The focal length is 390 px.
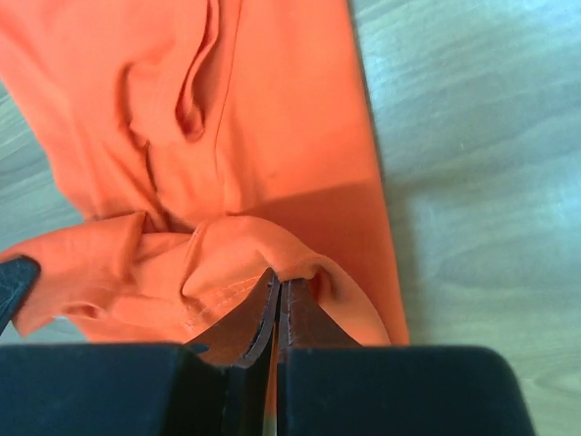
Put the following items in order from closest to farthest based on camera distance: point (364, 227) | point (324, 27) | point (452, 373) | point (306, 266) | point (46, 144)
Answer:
point (452, 373)
point (306, 266)
point (324, 27)
point (364, 227)
point (46, 144)

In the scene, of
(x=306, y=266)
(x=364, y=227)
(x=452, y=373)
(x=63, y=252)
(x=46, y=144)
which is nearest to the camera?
(x=452, y=373)

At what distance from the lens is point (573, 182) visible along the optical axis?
15.5 cm

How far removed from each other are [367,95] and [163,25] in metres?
0.10

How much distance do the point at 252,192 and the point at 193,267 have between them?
50mm

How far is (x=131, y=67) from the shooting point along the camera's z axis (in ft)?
0.66

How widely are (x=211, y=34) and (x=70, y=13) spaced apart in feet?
0.27

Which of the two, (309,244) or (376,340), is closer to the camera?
(376,340)

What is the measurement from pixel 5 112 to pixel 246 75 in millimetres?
201

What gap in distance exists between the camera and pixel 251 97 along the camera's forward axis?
0.20 metres

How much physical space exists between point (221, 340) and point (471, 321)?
0.16 metres

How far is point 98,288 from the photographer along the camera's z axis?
0.21 meters

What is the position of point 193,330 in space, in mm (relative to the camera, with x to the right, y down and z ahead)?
(-49, 57, 198)

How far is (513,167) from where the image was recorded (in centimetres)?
16.2

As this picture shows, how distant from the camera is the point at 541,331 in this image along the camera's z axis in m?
0.18

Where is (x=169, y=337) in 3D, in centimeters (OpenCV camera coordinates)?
(-6.6, 6.5, 21.1)

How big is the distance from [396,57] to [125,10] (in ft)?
0.44

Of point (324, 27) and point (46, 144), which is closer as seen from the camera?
point (324, 27)

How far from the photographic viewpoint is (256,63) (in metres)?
0.19

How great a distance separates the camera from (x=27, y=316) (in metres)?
0.21

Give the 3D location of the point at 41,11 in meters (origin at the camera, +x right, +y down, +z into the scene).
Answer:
(-0.133, -0.110, 0.209)

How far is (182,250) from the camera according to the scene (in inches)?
8.24

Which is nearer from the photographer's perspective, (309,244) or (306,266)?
(306,266)
